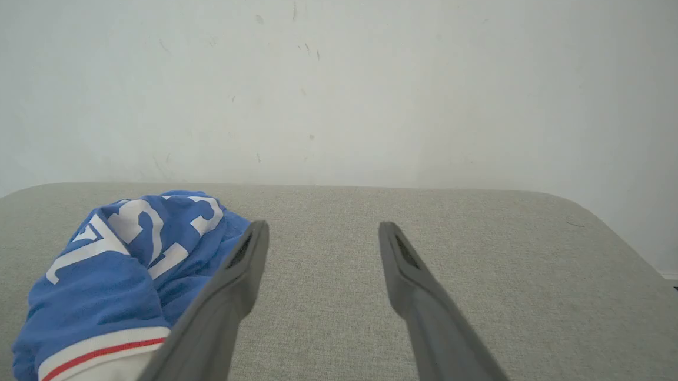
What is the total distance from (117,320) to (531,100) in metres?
0.624

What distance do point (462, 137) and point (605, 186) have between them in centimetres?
29.0

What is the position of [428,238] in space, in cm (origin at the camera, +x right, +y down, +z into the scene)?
(10.3, 5.5, 33.6)

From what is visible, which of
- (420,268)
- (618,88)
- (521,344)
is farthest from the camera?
(618,88)

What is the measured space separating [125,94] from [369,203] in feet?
1.904

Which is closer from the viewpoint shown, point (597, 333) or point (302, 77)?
point (597, 333)

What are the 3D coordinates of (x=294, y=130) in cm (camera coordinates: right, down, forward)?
(-9.0, -12.1, 59.3)

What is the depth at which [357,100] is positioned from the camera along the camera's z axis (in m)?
0.548

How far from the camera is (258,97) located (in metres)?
0.572

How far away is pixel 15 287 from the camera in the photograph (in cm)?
27.2

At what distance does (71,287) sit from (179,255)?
0.083 meters

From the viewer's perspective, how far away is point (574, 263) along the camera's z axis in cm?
30.3

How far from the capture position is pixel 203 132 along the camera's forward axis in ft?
2.047

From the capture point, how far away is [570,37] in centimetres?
46.1

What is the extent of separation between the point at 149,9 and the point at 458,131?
1.968ft

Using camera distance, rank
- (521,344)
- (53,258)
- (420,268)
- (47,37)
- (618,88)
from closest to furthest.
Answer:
(420,268) → (521,344) → (53,258) → (618,88) → (47,37)

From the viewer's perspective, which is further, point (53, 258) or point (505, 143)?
point (505, 143)

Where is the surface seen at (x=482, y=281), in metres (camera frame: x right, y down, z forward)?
(0.138, 0.088, 0.276)

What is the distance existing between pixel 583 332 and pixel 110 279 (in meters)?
0.368

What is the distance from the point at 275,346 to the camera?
0.215m

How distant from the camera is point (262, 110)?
22.92 inches

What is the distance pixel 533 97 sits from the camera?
1.662 ft
